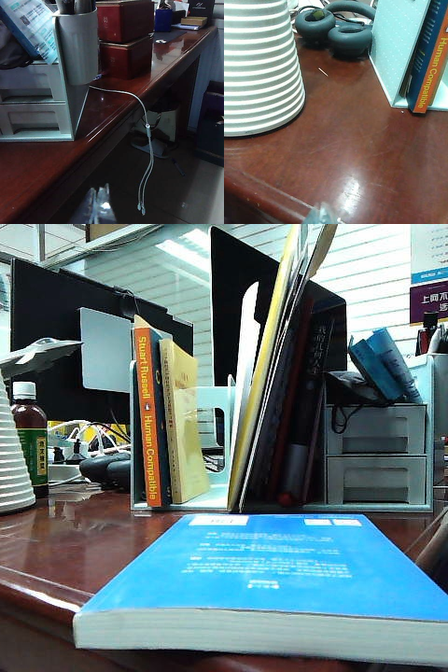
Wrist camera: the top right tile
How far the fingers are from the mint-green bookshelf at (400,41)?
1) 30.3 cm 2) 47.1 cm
1) 30.3 cm
